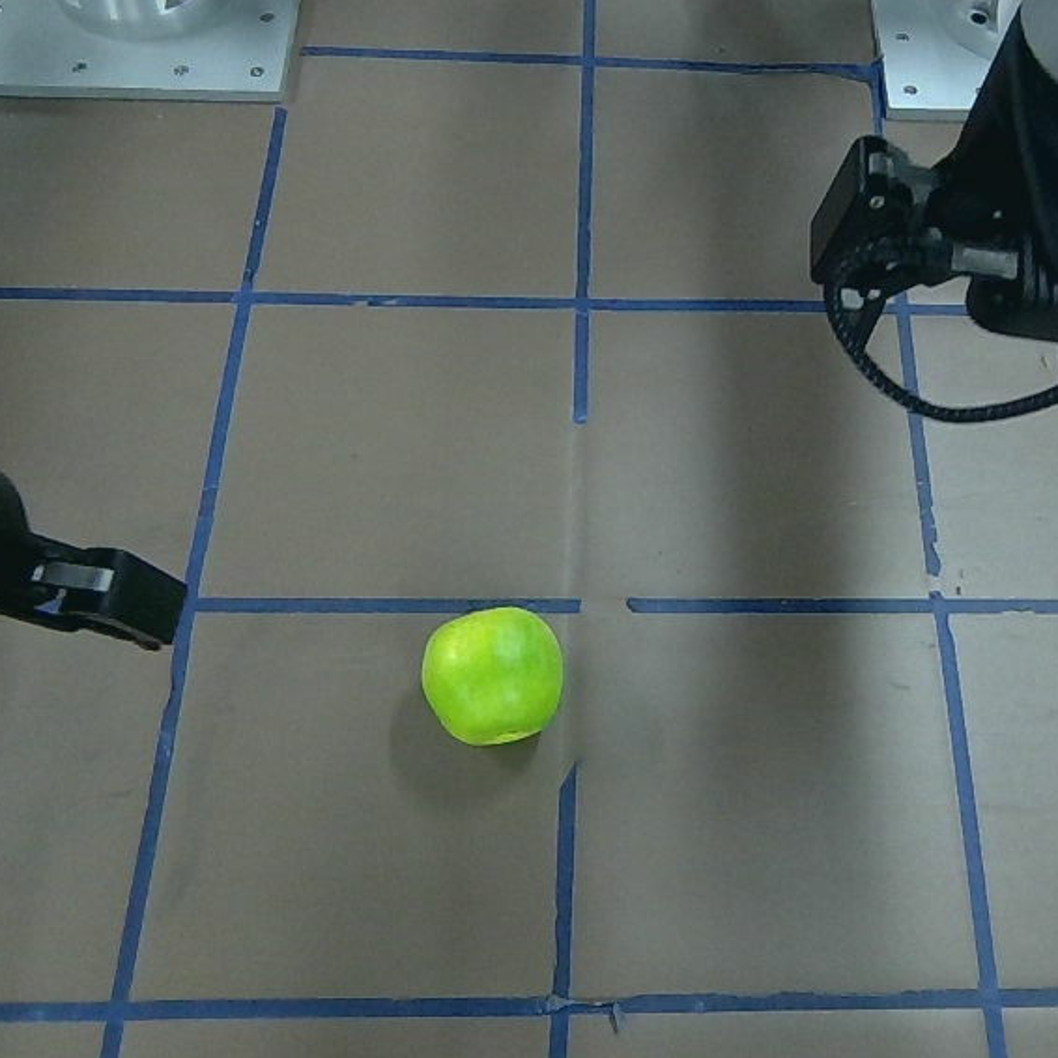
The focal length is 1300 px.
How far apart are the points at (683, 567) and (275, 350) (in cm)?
33.4
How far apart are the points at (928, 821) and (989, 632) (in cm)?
13.3
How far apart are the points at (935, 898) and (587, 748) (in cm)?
22.6
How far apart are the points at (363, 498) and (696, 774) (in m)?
0.292
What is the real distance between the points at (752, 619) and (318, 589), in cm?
28.4
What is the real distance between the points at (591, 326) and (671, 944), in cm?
42.9
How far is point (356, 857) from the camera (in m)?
0.768
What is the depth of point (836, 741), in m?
0.819
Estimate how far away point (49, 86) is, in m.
1.042
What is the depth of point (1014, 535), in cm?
89.5
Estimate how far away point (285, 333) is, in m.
0.945
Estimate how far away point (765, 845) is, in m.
0.783
